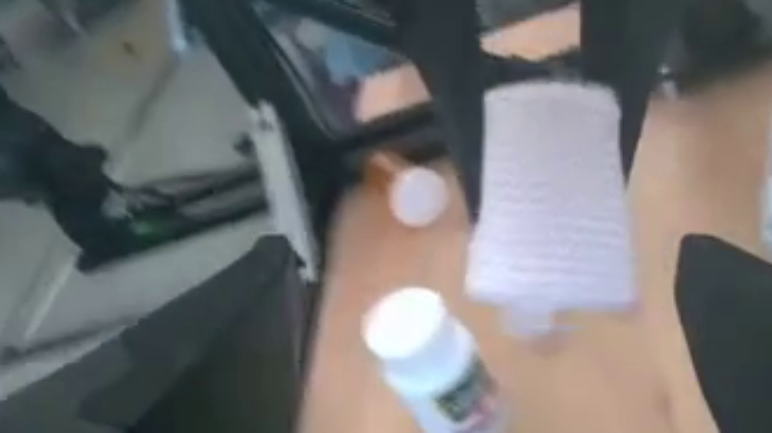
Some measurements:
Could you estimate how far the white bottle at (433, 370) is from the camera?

38.7 cm

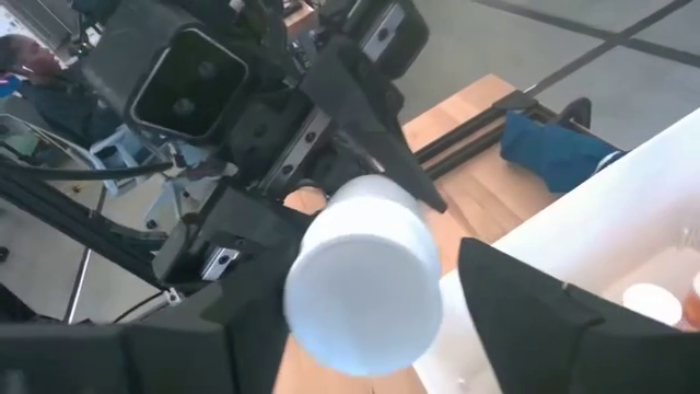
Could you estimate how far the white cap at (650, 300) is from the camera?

33.3 cm

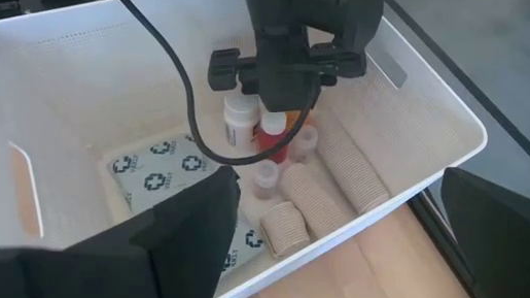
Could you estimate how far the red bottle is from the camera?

40.1 cm

